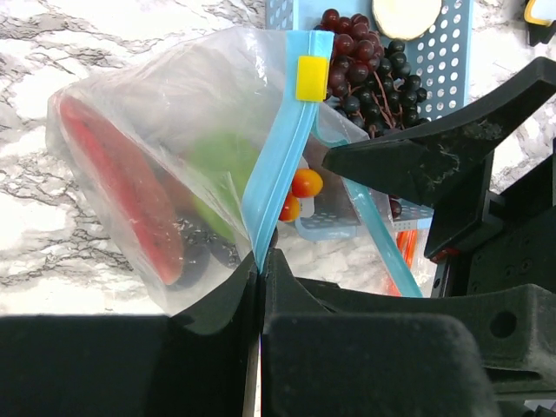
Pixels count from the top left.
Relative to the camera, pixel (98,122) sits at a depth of 28 centimetres.
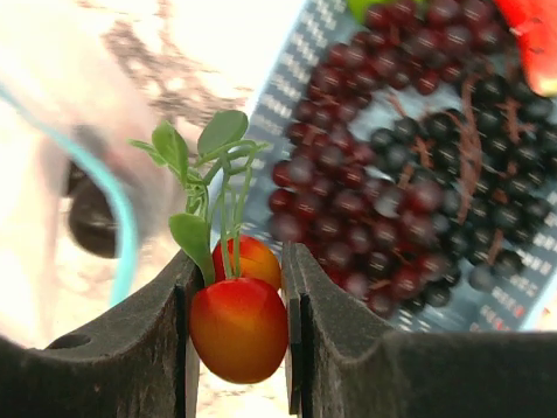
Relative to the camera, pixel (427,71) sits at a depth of 31 centimetres.
